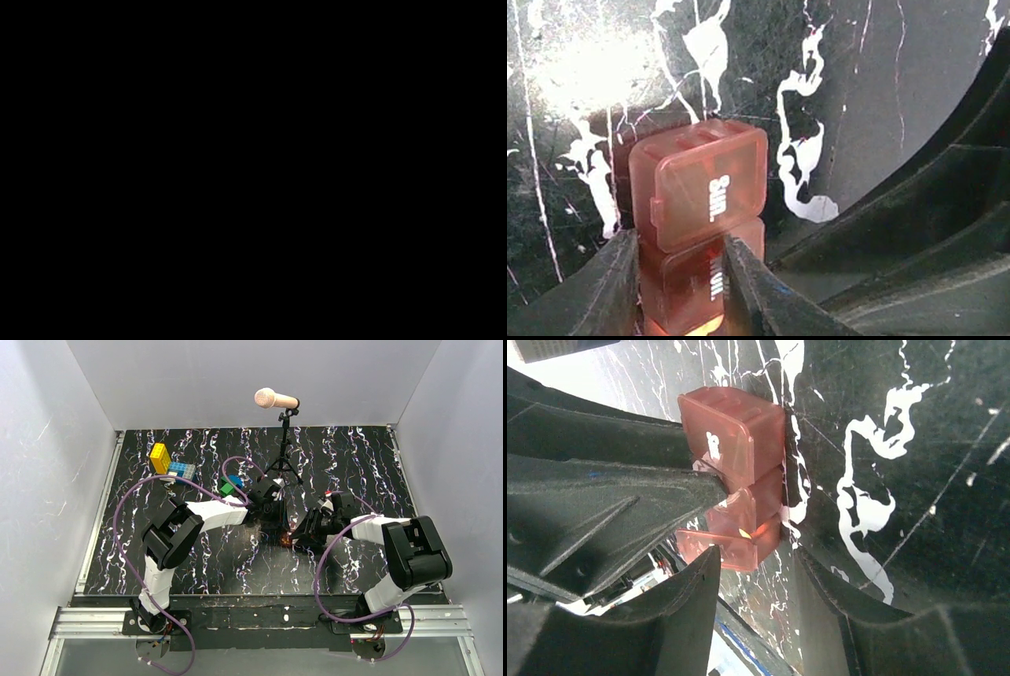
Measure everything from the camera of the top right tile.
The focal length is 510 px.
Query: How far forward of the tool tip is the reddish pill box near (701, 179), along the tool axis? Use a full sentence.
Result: The approach-axis offset between the TCP and the reddish pill box near (701, 179) is 0.6 cm.
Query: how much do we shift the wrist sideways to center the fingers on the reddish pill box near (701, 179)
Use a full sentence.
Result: The lateral shift required before the jaws line up with the reddish pill box near (701, 179) is 0.6 cm to the right.
